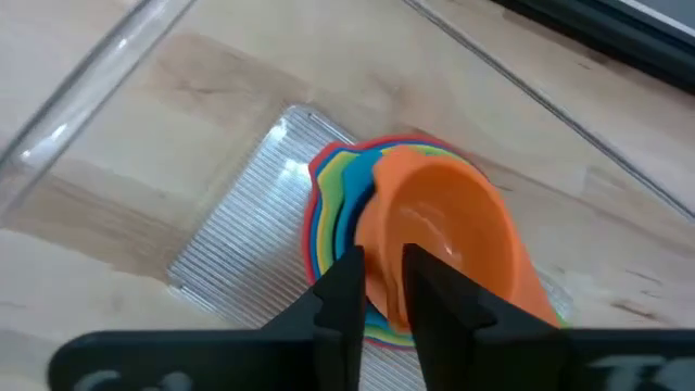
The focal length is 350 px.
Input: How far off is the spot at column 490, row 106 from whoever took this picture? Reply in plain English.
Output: Along the camera's viewing axis, the spot at column 490, row 106 is 8.5 in out.
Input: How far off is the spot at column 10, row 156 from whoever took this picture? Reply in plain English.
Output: Along the camera's viewing axis, the spot at column 10, row 156 is 6.9 in out.
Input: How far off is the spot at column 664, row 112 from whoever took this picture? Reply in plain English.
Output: Along the camera's viewing axis, the spot at column 664, row 112 is 9.2 in out.
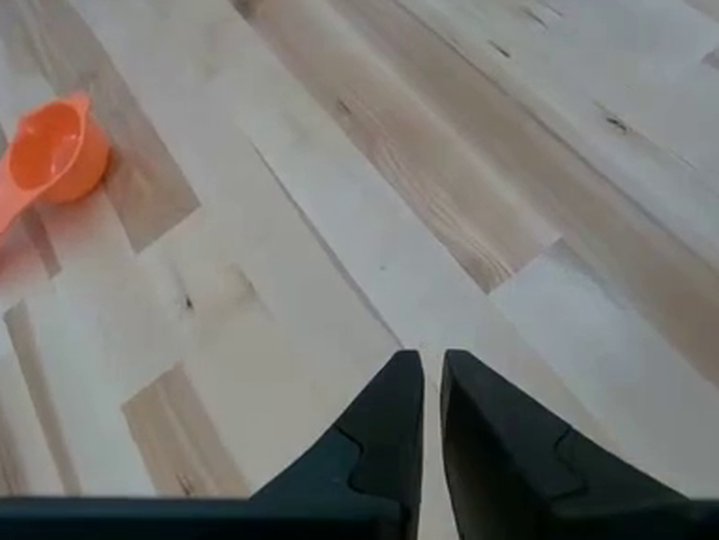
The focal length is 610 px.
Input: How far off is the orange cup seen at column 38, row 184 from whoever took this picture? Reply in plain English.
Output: Along the camera's viewing axis, the orange cup seen at column 38, row 184 is 14.1 in out.
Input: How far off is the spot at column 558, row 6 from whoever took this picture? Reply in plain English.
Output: Along the camera's viewing axis, the spot at column 558, row 6 is 13.0 in out.
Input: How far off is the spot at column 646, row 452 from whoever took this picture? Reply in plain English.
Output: Along the camera's viewing axis, the spot at column 646, row 452 is 9.0 in out.
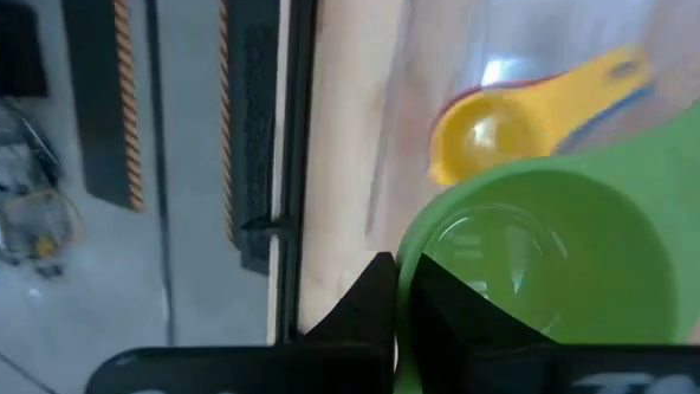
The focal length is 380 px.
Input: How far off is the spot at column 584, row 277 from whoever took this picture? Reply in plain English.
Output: Along the camera's viewing axis, the spot at column 584, row 277 is 5.0 in out.
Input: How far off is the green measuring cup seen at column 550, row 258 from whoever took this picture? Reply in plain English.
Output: Along the camera's viewing axis, the green measuring cup seen at column 550, row 258 is 5.1 in out.
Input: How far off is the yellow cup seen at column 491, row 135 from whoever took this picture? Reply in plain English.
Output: Along the camera's viewing axis, the yellow cup seen at column 491, row 135 is 12.1 in out.
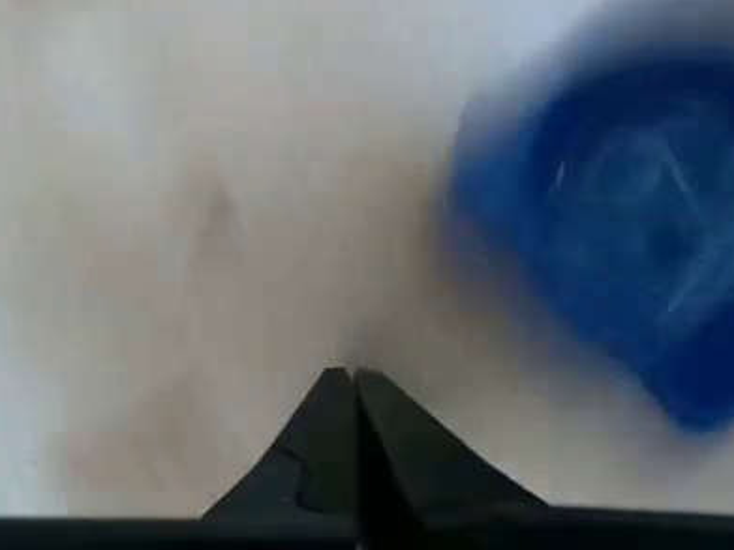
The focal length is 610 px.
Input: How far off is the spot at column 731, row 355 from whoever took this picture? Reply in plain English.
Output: Along the camera's viewing axis, the spot at column 731, row 355 is 4.4 in out.
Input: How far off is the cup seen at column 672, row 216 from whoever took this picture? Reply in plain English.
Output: Along the camera's viewing axis, the cup seen at column 672, row 216 is 4.3 in out.
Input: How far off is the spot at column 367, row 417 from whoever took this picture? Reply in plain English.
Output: Along the camera's viewing axis, the spot at column 367, row 417 is 3.4 in out.
